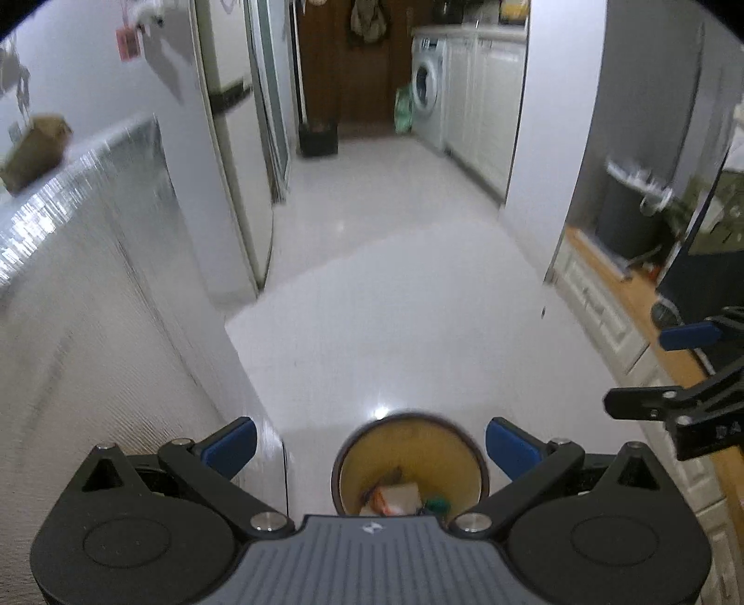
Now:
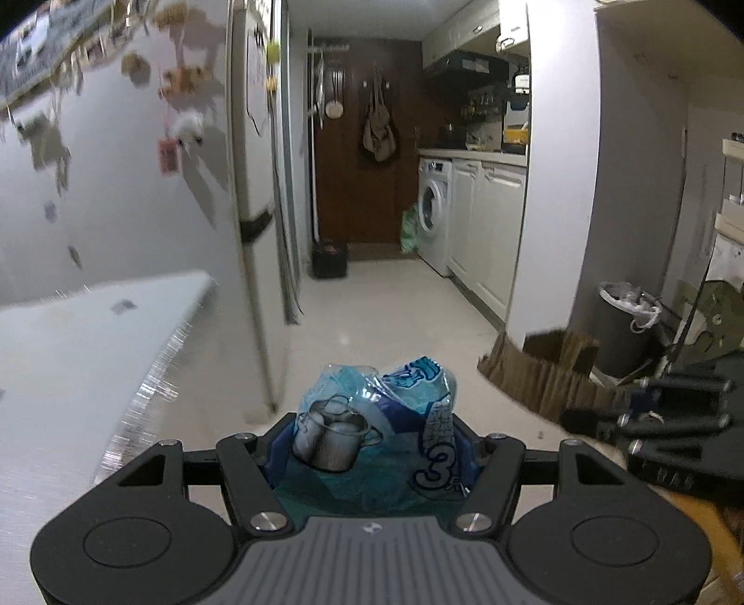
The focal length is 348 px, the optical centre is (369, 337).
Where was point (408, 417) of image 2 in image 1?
moved
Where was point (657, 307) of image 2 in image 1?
[669, 190]
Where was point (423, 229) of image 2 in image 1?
[418, 108]
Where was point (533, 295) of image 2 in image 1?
[535, 168]
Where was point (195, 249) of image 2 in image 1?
[163, 128]
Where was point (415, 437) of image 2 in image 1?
moved
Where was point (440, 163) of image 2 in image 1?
[434, 40]
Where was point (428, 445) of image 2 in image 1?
moved
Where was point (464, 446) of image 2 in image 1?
on the gripper
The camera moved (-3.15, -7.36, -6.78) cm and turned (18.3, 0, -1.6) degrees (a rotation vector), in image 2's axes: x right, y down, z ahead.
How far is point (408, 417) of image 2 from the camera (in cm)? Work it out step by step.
In image 1: it moved, so can't triangulate
Estimated depth ≈ 11.7 cm
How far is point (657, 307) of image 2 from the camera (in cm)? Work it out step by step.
In image 1: (669, 190)
Lens distortion: too large to triangulate
Estimated depth ≈ 82.1 cm
